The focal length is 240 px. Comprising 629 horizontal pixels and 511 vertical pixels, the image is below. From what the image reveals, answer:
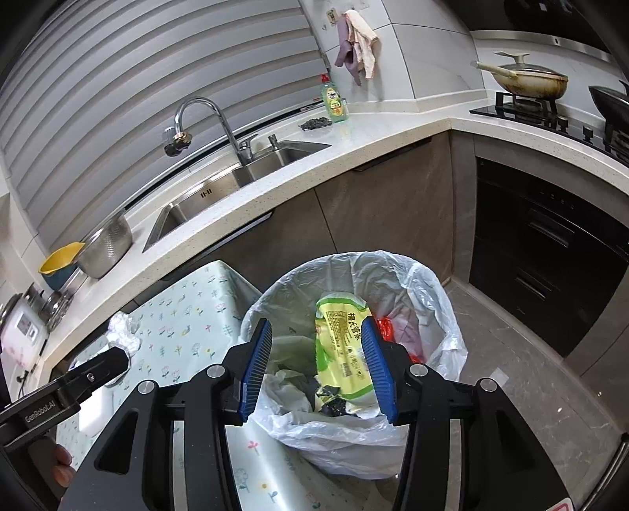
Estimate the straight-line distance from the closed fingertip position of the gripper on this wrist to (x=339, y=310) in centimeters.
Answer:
22.3

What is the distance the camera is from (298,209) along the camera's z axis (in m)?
0.545

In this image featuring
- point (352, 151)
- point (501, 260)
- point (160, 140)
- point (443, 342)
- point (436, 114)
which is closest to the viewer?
point (443, 342)

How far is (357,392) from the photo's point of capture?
0.291 meters

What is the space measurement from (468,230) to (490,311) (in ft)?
1.329

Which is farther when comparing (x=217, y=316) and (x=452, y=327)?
(x=217, y=316)

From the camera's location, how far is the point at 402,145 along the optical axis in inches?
22.03

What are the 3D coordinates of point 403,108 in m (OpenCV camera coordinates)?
(0.320, -0.567, 0.714)

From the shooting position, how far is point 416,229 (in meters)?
0.760

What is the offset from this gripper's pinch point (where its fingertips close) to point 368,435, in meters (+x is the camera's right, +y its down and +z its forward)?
(0.041, 0.103, 0.030)

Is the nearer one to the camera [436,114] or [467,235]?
[436,114]

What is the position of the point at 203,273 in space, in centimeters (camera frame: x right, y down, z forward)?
(-22.5, 1.9, 45.2)

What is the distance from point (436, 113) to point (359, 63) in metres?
0.345

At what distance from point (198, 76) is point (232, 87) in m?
0.165

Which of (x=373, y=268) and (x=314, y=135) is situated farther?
(x=314, y=135)

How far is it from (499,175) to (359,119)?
55.0cm

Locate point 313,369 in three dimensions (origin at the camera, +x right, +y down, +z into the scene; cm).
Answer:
(-0.4, 19.0, 41.4)

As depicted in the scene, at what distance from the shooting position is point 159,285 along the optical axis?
18.31 inches

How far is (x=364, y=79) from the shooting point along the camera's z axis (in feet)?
2.567

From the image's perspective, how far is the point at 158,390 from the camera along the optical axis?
62 mm

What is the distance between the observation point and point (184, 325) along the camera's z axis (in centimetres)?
35.0

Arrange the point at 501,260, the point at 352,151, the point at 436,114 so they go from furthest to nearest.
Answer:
1. the point at 501,260
2. the point at 436,114
3. the point at 352,151

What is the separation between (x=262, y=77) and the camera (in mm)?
821

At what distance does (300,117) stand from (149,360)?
107.1 cm

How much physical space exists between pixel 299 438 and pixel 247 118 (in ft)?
3.648

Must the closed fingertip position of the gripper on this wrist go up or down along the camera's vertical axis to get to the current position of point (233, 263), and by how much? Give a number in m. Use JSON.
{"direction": "up", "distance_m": 0.039}

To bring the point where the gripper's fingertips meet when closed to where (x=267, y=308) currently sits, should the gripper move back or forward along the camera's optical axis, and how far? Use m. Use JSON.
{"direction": "forward", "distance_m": 0.196}
